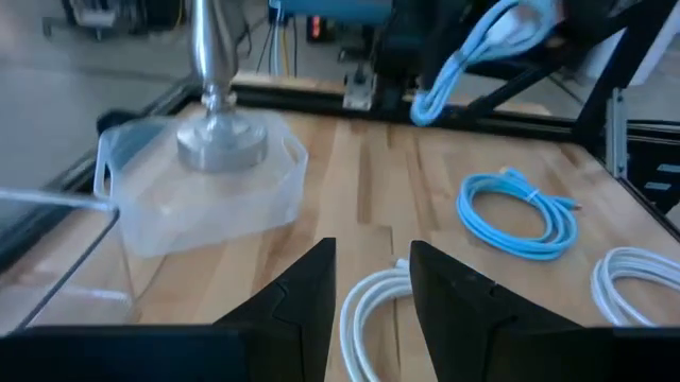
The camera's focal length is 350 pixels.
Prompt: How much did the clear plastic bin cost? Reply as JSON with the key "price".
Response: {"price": "can't tell from the photo"}

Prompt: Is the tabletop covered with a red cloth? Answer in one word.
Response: No

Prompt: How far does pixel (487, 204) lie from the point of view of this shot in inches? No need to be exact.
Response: 18 in

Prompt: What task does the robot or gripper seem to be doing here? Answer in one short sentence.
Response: It seems to be picking up and sorting coiled cables on a wooden table.

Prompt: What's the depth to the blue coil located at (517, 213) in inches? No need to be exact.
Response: 18 in

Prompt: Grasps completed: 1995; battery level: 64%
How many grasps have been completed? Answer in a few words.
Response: 1995 grasps

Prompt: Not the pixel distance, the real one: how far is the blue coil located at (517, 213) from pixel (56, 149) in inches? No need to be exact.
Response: 97 in

